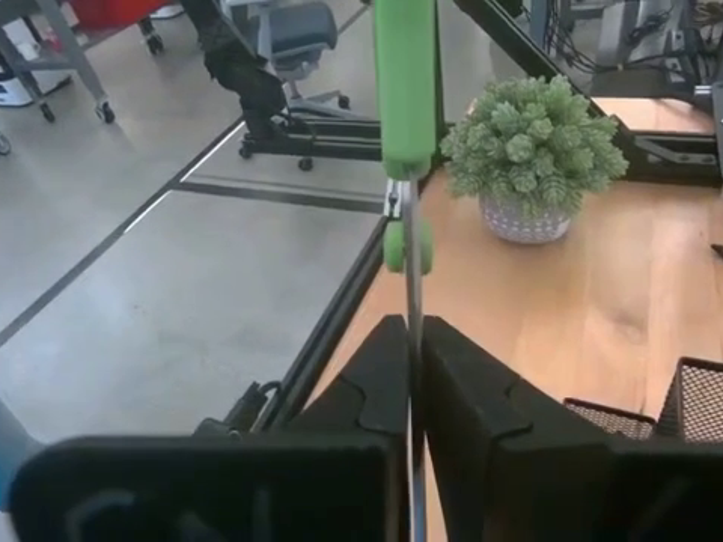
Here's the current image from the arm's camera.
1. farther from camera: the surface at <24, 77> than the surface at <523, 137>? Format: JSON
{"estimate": true}
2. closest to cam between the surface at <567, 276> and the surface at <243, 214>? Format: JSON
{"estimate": "surface at <567, 276>"}
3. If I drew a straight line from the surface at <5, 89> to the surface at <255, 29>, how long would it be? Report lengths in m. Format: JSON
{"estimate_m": 2.26}
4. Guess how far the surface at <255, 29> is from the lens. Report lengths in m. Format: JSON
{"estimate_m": 2.00}
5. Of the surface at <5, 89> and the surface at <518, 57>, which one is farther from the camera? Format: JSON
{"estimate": "surface at <5, 89>"}
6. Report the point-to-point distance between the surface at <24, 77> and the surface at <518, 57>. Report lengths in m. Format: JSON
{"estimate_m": 3.62}
